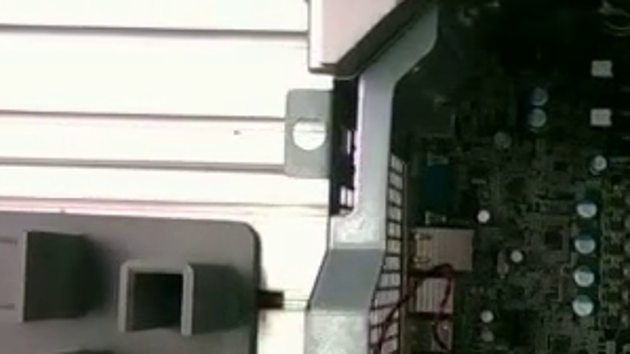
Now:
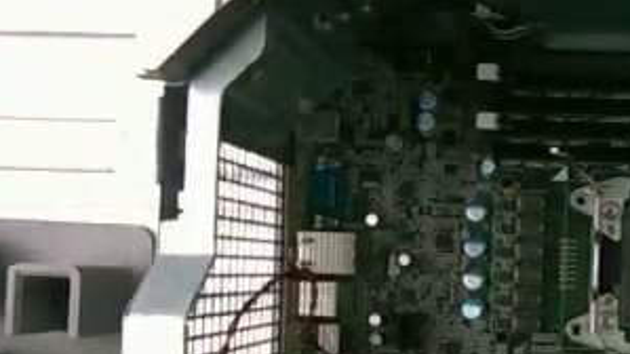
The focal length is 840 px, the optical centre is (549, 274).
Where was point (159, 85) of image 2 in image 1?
[328, 79]
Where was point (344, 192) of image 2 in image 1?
[452, 189]
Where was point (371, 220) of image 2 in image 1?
[483, 216]
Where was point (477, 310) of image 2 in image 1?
[587, 308]
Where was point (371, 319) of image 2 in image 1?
[483, 316]
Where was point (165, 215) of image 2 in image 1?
[332, 211]
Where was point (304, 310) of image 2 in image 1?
[426, 307]
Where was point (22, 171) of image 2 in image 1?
[122, 168]
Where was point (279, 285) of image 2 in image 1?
[399, 282]
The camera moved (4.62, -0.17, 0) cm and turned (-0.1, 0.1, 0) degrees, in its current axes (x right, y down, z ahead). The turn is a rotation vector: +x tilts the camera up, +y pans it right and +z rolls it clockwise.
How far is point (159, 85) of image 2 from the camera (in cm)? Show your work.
Match in image 1: (328, 79)
Lens distortion: small
With the camera's turn undone = (328, 79) rotated by (0.1, -0.1, 0) degrees = (326, 77)
Shift in x = 326 - 159 = 167 px
Pixels from centre = 326 - 549 = -223 px
Depth = (focal length · move right - pixels from centre · move ahead) / shift = (840 · 4.62 - (-223) · 0) / 167 = (3880.8 - 0) / 167 = 3880.8 / 167 = 23.2 cm
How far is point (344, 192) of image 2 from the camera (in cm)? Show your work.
Match in image 1: (452, 189)
Lens distortion: small
With the camera's turn undone = (452, 189) rotated by (0.1, -0.1, 0) degrees = (450, 188)
Shift in x = 450 - 344 = 106 px
Pixels from centre = 450 - 549 = -99 px
Depth = (focal length · move right - pixels from centre · move ahead) / shift = (840 · 4.62 - (-99) · 0) / 106 = (3880.8 - 0) / 106 = 3880.8 / 106 = 36.6 cm
